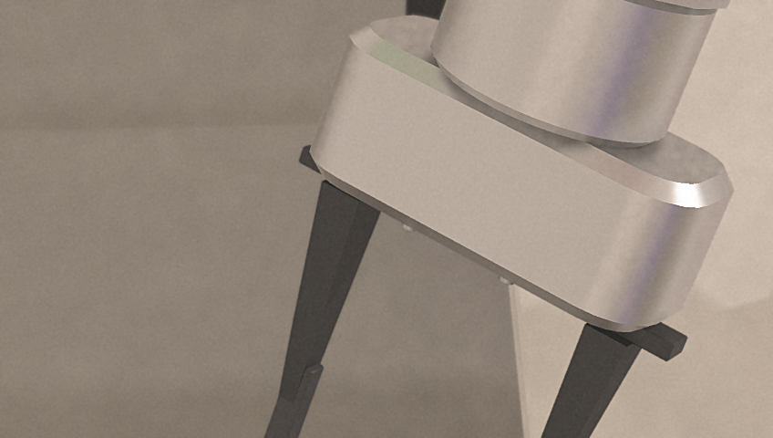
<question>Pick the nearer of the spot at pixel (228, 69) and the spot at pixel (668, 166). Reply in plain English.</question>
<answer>That's the spot at pixel (668, 166).</answer>
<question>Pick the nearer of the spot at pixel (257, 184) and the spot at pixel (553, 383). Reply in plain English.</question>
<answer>That's the spot at pixel (553, 383).</answer>
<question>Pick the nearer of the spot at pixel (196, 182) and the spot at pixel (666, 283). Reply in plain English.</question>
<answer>That's the spot at pixel (666, 283).</answer>
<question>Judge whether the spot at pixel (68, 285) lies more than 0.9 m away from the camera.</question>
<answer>yes</answer>
